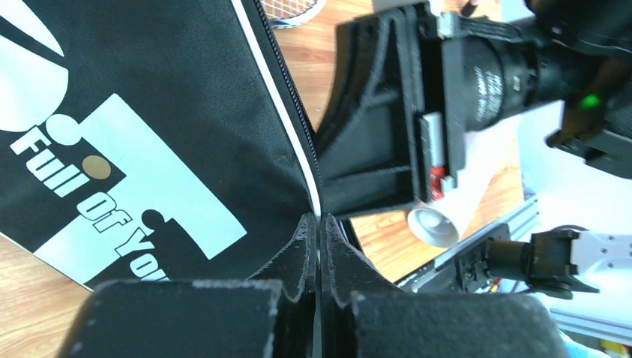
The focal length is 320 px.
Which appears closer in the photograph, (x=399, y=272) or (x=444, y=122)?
(x=444, y=122)

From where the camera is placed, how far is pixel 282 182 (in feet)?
0.573

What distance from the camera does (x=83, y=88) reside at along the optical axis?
0.174 meters

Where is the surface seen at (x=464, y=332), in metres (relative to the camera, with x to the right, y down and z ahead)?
(0.014, 0.015, 0.030)

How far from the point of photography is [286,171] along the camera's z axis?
0.564ft

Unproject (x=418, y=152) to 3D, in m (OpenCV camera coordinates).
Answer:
(0.053, -0.014, 0.167)

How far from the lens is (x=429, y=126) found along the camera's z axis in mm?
160

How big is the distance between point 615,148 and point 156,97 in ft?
0.847

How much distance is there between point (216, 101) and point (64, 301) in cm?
15.3

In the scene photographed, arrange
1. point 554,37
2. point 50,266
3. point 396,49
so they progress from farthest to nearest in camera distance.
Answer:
point 50,266
point 554,37
point 396,49

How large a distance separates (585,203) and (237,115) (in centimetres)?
80.7

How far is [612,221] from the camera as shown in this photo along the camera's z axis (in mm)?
648

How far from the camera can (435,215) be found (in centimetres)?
39.5

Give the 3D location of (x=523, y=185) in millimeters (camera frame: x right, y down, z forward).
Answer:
(492, 16, 752)

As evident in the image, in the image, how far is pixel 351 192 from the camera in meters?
0.183

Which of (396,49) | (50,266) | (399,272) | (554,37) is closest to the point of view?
(396,49)

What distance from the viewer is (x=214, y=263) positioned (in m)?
0.195

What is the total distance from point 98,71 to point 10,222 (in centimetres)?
9.6

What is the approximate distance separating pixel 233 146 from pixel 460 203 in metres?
0.308

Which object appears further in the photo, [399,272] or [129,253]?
[399,272]

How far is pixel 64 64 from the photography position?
0.172 metres

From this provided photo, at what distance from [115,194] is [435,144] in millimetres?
179

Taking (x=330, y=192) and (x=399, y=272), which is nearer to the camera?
(x=330, y=192)
